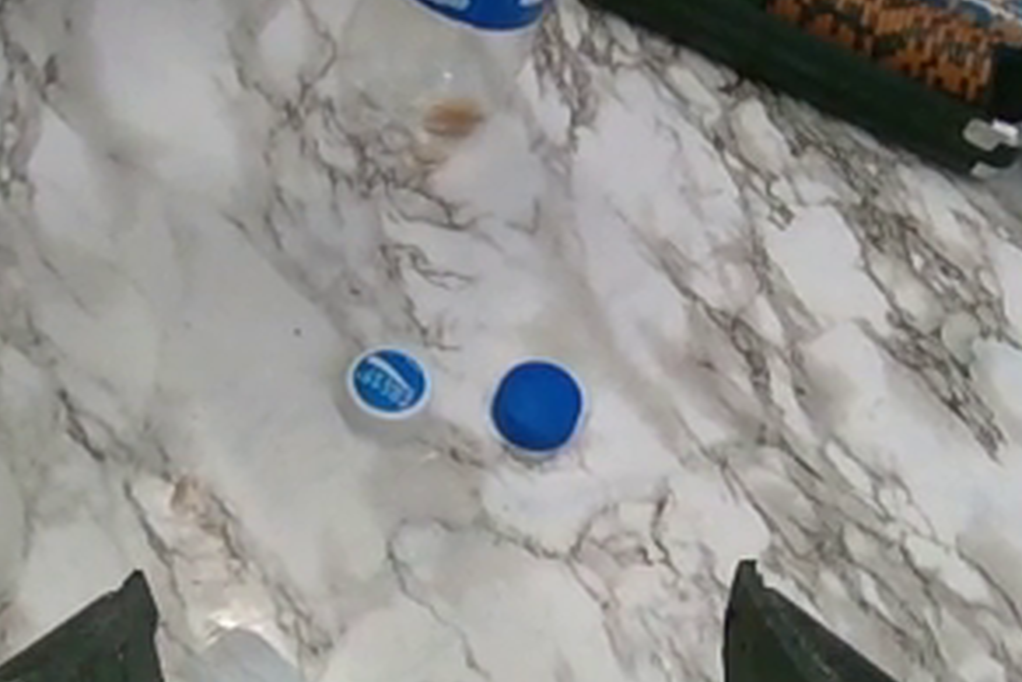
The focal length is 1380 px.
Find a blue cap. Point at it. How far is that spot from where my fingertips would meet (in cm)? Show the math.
Where the fingertips would meet: at (439, 623), depth ~ 14.9 cm
Blue cap: at (537, 400), depth ~ 47.0 cm
Forward = object depth - fingertip depth = 47.0 - 14.9 = 32.1 cm
Right of the fingertips ~ 2.0 cm
Down from the fingertips ~ -3.3 cm
Straight-line distance = sqrt(forward**2 + right**2 + down**2) = sqrt(32.1**2 + 2.0**2 + (-3.3)**2) = 32.3 cm
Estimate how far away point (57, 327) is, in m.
0.47
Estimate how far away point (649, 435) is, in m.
0.49
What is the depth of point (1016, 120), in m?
0.55
